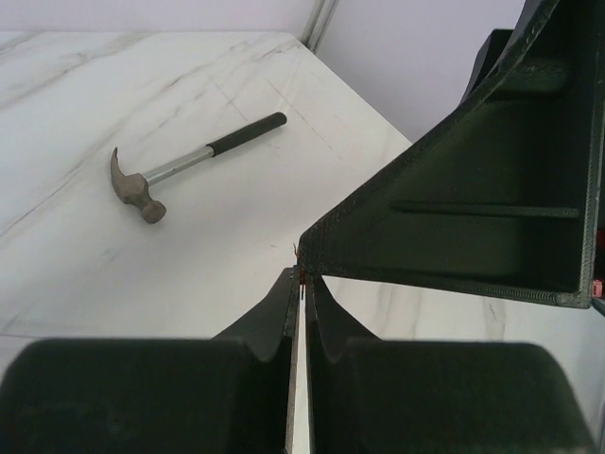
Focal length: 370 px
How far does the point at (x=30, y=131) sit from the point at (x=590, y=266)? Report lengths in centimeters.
approx. 40.9 cm

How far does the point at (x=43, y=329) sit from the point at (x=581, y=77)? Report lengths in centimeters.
approx. 30.2 cm

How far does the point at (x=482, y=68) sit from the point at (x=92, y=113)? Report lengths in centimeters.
approx. 36.5 cm

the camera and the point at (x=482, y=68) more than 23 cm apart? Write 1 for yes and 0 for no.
0

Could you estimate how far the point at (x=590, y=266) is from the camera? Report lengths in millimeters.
approx. 91 mm

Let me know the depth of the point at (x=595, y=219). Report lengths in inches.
approx. 3.6 in

